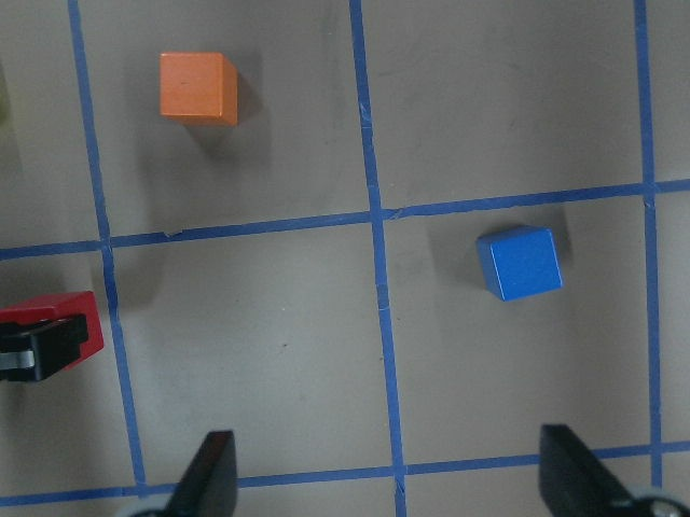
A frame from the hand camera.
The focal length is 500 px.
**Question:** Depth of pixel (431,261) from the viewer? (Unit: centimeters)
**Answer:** 44.5 cm, roughly.

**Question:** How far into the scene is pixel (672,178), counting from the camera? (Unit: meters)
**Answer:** That's 0.432 m.

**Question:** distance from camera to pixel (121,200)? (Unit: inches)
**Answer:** About 17.6 in.

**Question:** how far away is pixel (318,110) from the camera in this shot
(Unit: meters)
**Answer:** 0.435 m, roughly.

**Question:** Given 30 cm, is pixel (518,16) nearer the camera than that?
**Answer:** No

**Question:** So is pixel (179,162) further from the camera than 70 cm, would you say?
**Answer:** No

